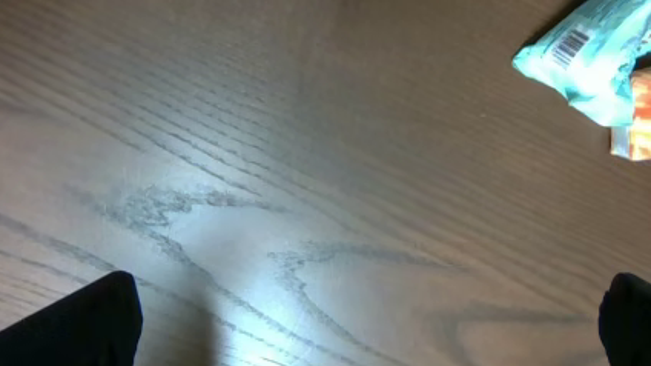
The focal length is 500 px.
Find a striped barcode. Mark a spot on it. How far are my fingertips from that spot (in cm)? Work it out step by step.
Where the fingertips would meet: at (364, 301), depth ≈ 9.5 cm
Striped barcode: at (574, 39), depth ≈ 27.8 cm
Ahead = object depth − fingertip depth = 27.8 − 9.5 = 18.3 cm
Right of the fingertips ≈ 11.6 cm
Down from the fingertips ≈ -8.1 cm
Distance = √(ahead² + right² + down²) = √(18.3² + 11.6² + (-8.1)²) = 23.1 cm
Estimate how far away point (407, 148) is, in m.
0.304
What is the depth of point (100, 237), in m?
0.291
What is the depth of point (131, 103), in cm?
28.0
